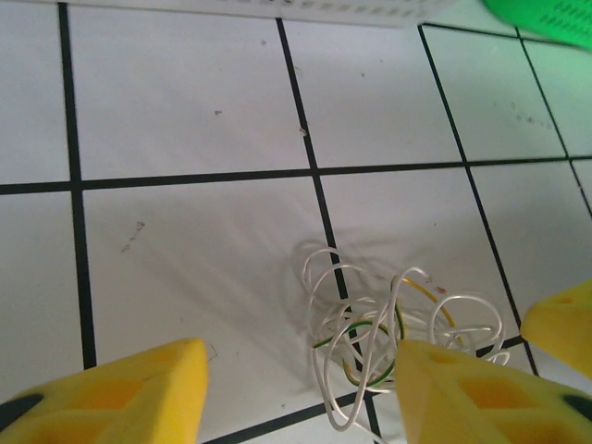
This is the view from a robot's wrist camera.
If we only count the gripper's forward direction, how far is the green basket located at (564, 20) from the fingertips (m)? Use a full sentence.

The fingertips would draw even with the green basket after a forward move of 0.229 metres.

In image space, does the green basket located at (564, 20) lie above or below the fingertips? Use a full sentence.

In the picture, the green basket located at (564, 20) is above the fingertips.

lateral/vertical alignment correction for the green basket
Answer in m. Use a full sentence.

Relative to where the gripper currently aims, the green basket lies 0.190 metres right and 0.087 metres up.

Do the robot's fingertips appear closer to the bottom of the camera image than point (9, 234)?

Yes.

